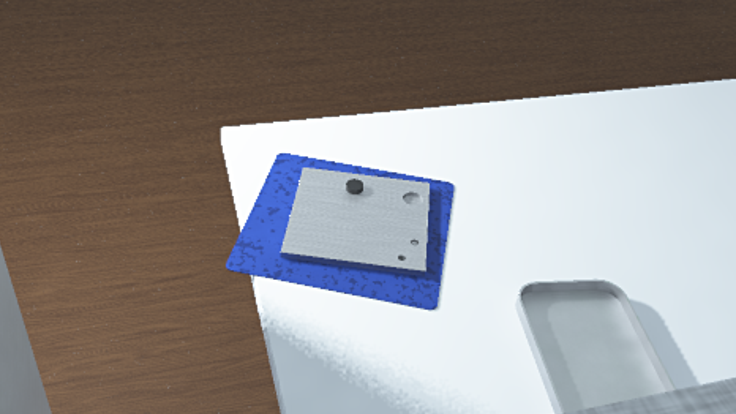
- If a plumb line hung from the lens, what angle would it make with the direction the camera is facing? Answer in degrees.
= 49
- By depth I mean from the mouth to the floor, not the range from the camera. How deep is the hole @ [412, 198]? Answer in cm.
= 0.6
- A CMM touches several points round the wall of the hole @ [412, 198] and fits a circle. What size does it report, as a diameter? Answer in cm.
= 2.8
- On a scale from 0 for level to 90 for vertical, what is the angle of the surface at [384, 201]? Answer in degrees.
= 0
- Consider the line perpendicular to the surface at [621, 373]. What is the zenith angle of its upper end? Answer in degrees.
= 0
